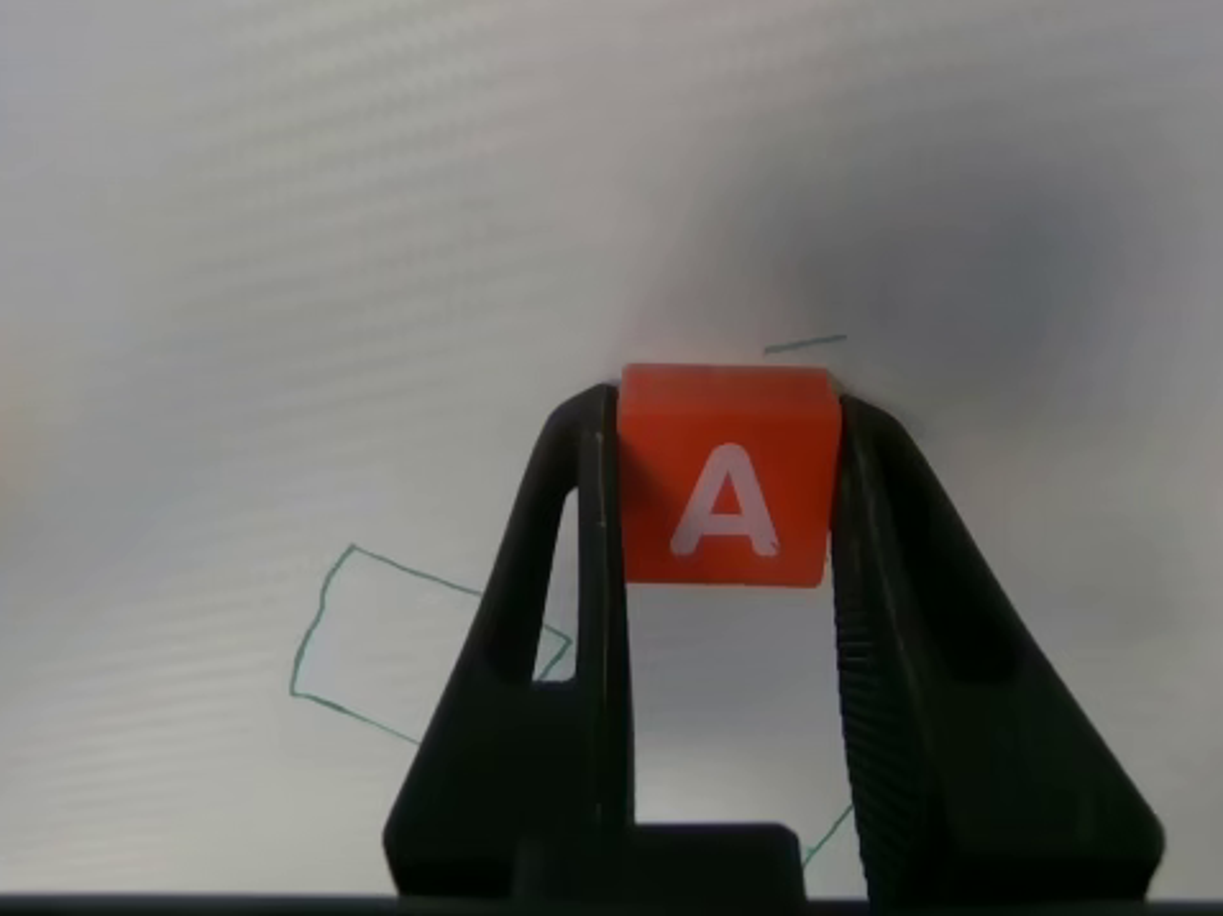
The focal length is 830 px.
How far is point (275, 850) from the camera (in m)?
0.177
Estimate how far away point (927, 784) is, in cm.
6.9
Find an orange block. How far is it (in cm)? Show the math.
Location: (727, 428)
Edge pixels: (729, 367), (729, 582)
Span in the image = 582 - 367 = 215 px
Actual span ~ 3.1 cm
Depth = focal length * actual span / span in the image = 830 * 3.1 / 215 = 12.0 cm
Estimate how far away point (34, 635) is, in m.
0.153
